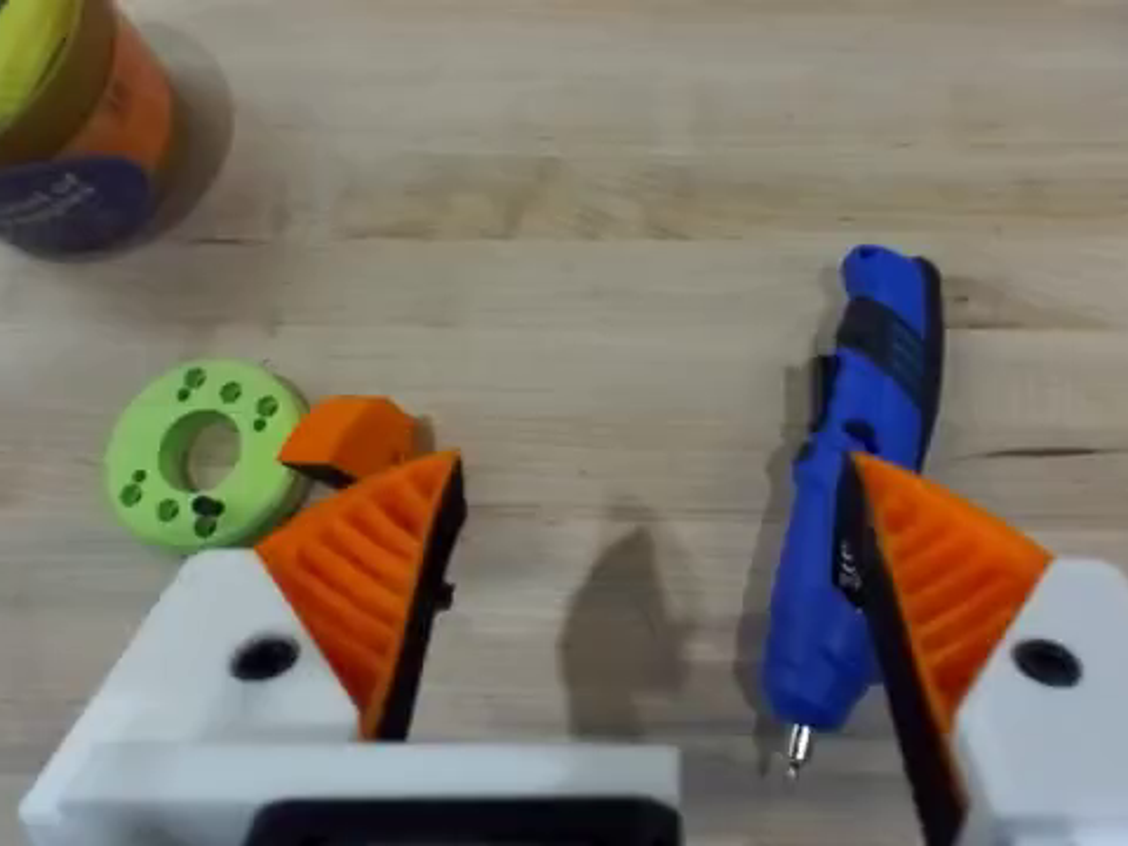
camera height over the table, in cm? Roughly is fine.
The camera is at 38 cm.

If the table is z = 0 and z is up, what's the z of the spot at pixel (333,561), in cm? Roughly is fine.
It's 27 cm up.

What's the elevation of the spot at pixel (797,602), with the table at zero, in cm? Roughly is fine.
It's 4 cm up.

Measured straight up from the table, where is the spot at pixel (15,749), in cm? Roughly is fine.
Its height is 0 cm.

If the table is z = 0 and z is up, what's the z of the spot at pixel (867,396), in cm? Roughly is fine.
Its height is 4 cm.

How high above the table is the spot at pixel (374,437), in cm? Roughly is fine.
It's 5 cm up.

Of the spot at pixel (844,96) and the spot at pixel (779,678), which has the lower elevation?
The spot at pixel (844,96) is lower.

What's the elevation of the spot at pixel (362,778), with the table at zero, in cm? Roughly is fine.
It's 30 cm up.

